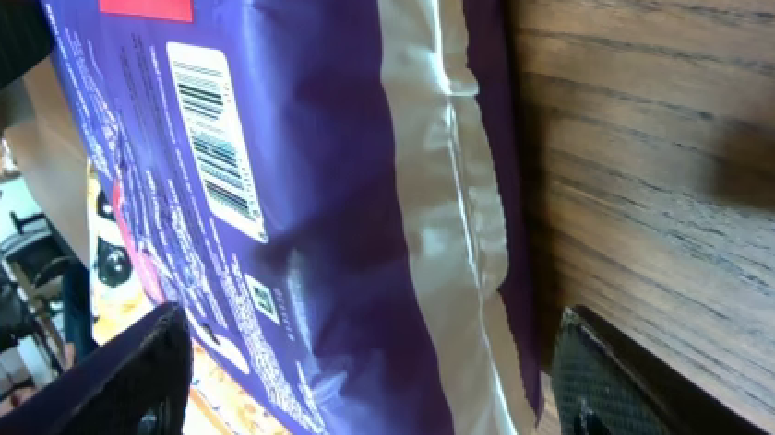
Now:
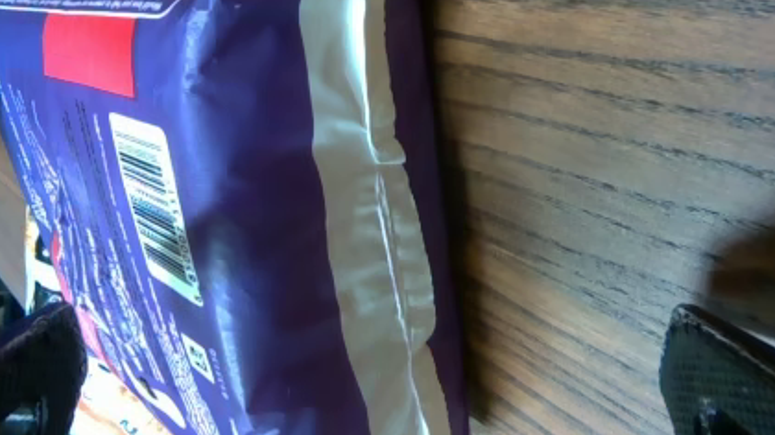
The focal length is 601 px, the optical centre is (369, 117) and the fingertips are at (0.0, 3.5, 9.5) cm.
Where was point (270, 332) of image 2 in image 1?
[337, 270]
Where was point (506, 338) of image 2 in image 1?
[581, 286]
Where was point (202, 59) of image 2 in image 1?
out of view
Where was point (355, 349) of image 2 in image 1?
[424, 292]
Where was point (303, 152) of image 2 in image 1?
[372, 77]
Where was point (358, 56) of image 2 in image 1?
out of view
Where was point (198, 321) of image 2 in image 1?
[262, 260]
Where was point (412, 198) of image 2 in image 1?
[485, 134]
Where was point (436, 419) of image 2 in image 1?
[507, 368]
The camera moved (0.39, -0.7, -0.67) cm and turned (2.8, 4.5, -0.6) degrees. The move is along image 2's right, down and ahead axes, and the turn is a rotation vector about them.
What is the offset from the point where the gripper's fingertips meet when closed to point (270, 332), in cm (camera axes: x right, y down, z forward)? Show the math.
Match in image 1: (337, 270)
Lens distortion: small
With the camera's turn undone = (337, 270) rotated by (-2.8, -4.5, 0.6) degrees = (287, 302)
Parallax in y = 302 - 332 = -30 px
Pixels from centre = 302 - 117 = 185 px
Depth = (focal length · move down - pixels from centre · move ahead) / parallax = (601 · (-0.7) - 185 · (-0.67)) / (-30) = (-420.7 - (-123.95)) / (-30) = -296.75 / (-30) = 9.9 cm
Right of the camera = (x - centre x) · depth / focal length = (270 - 369) · 9.9 / 601 = -1.6 cm
Down from the camera = (y - centre y) · depth / focal length = (332 - 117) · 9.9 / 601 = 3.5 cm
From the fingertips = (right, down, depth) - fingertips = (-1.6, 3.5, 9.9) - (0.0, 3.5, 9.5) = (-1.6, 0.0, 0.4) cm
Is that point where the fingertips would close? yes
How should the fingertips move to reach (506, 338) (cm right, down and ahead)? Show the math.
Match in image 1: (581, 286)
Lens distortion: small
With the camera's turn undone = (581, 286) rotated by (-2.8, -4.5, 0.6) degrees = (530, 316)
Parallax in x = 530 - 506 = 24 px
Pixels from centre = 530 - 369 = 161 px
Depth = (focal length · move right - pixels from centre · move ahead) / parallax = (601 · 0.39 - 161 · (-0.67)) / 24 = (234.39 - (-107.87)) / 24 = 342.26 / 24 = 14.3 cm
Right of the camera = (x - centre x) · depth / focal length = (506 - 369) · 14.3 / 601 = 3.3 cm
Down from the camera = (y - centre y) · depth / focal length = (338 - 117) · 14.3 / 601 = 5.3 cm
From the fingertips = (right, down, depth) - fingertips = (3.3, 5.3, 14.3) - (0.0, 3.5, 9.5) = (3.3, 1.8, 4.8) cm
Is that point where the fingertips would close? no
